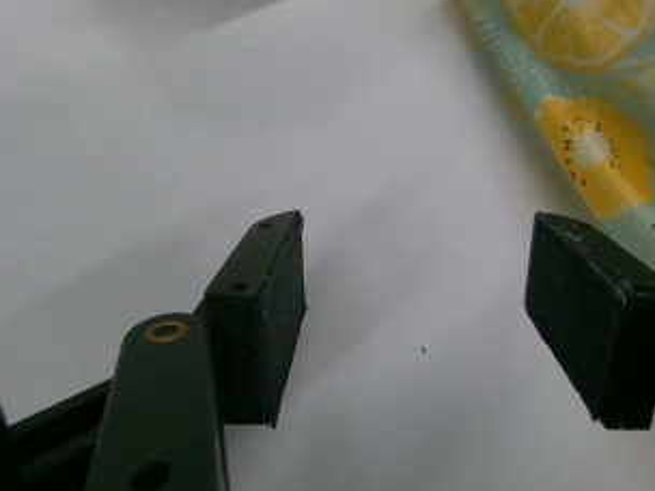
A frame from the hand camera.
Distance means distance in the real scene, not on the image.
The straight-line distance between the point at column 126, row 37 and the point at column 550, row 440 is 0.174 meters.
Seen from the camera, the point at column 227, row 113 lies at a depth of 0.145 meters.
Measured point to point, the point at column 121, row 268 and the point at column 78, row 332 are 0.018 meters apart.
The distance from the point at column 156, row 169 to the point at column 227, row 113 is 0.028 meters.
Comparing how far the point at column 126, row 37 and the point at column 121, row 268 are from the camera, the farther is the point at column 126, row 37.
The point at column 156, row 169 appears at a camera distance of 0.134 meters.
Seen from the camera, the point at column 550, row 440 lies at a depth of 0.127 meters.
